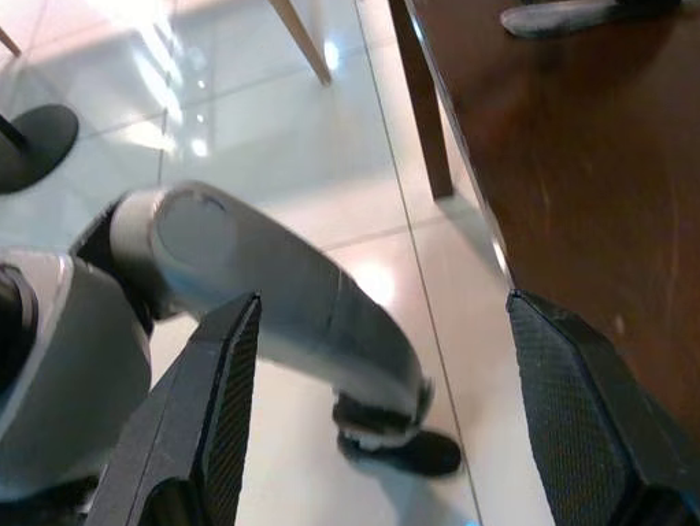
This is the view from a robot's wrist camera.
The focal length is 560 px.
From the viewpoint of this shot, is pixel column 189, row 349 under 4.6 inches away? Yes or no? yes
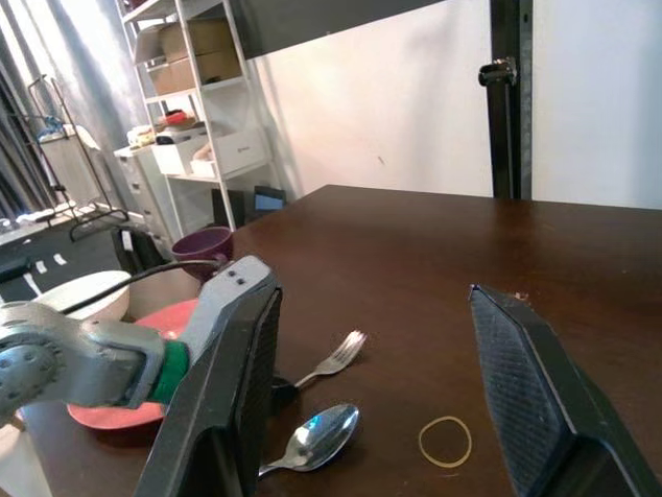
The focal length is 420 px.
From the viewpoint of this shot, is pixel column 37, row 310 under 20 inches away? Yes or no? yes
